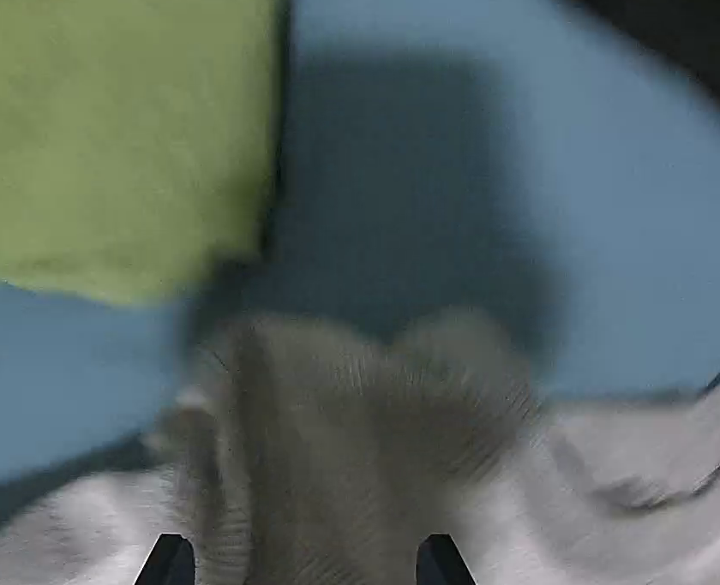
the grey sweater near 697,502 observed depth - 0.148 m.
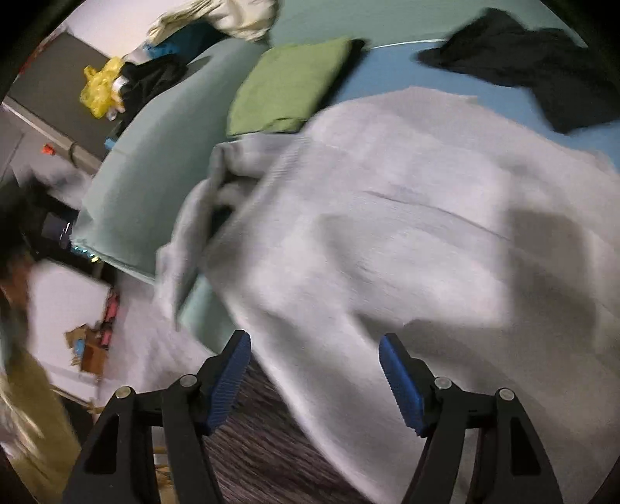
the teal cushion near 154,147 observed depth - 0.365 m.
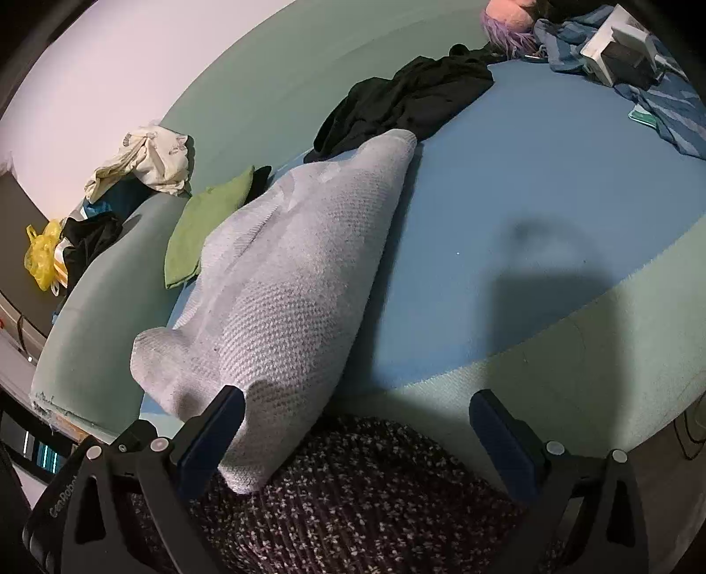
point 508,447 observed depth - 0.070 m.
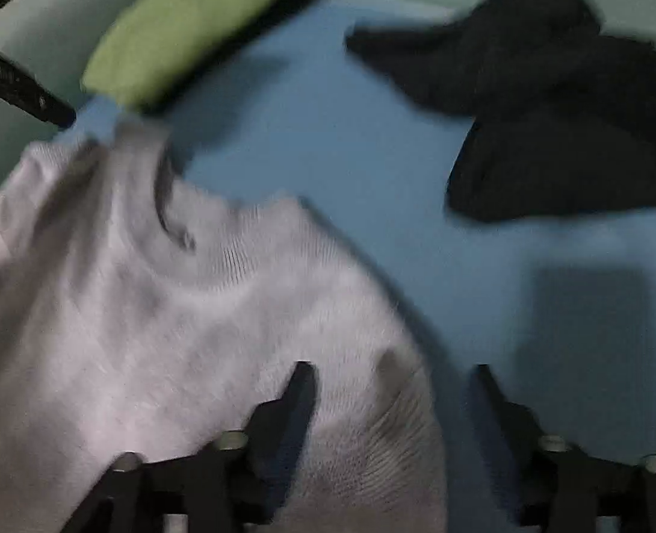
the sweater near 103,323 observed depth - 0.220 m.
